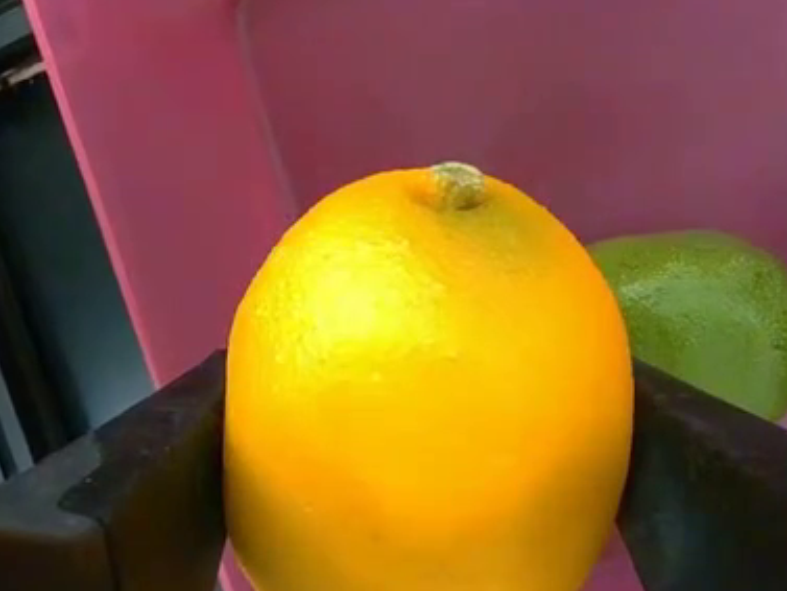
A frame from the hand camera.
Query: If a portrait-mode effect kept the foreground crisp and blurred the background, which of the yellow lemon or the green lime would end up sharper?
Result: the yellow lemon
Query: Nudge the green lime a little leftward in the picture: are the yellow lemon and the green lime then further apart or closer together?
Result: closer together
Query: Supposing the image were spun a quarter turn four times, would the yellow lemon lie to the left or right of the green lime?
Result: left
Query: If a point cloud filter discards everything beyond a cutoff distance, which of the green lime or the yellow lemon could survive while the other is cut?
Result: the yellow lemon
